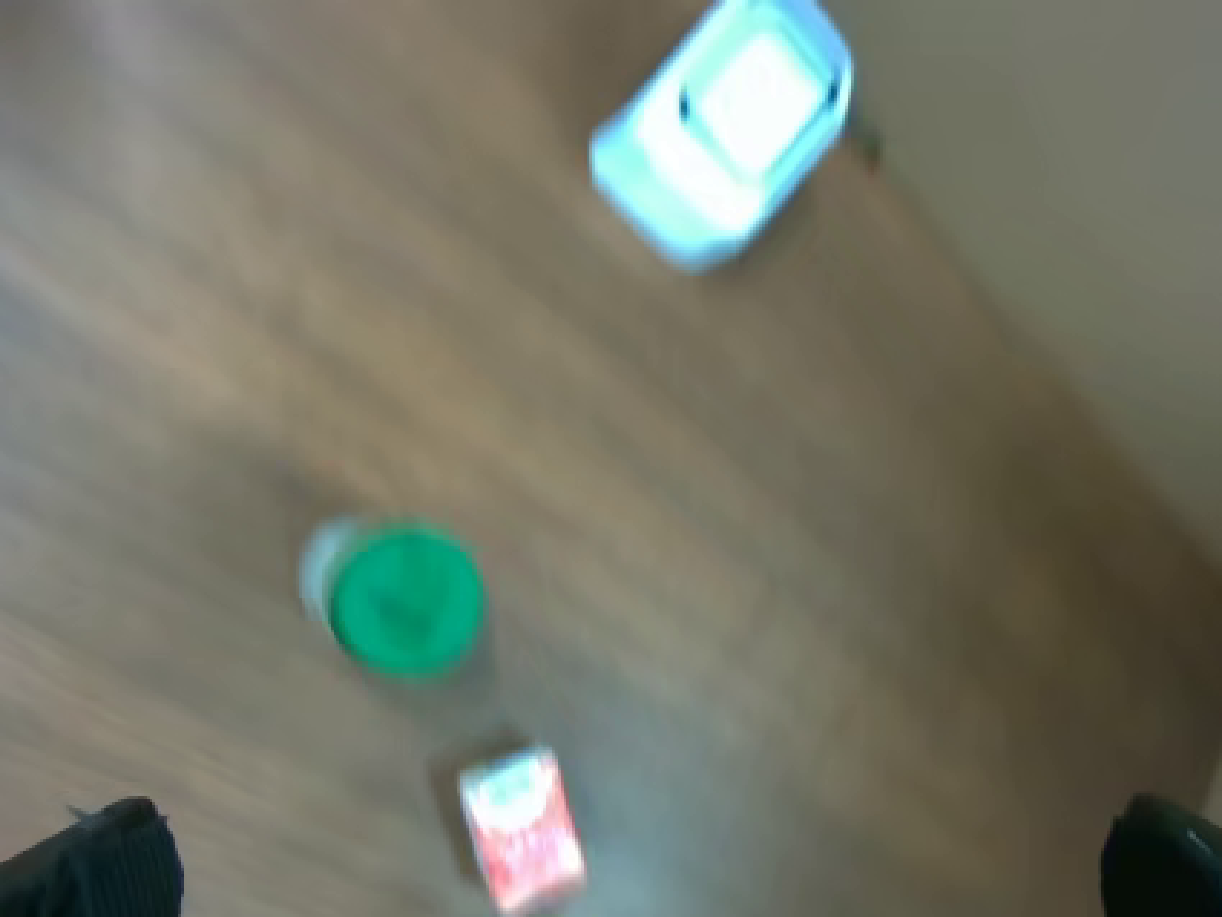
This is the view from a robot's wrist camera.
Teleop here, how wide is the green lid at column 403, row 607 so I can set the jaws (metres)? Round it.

The physical width of the green lid at column 403, row 607 comes out to 0.07 metres.

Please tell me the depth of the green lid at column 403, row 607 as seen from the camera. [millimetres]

From the lens, the green lid at column 403, row 607 is about 406 millimetres away.

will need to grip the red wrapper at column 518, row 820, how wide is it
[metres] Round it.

The width of the red wrapper at column 518, row 820 is 0.05 metres.

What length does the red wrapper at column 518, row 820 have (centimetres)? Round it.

The longest side of the red wrapper at column 518, row 820 is approximately 8 centimetres.

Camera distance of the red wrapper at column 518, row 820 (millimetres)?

In this image, the depth of the red wrapper at column 518, row 820 is roughly 498 millimetres.

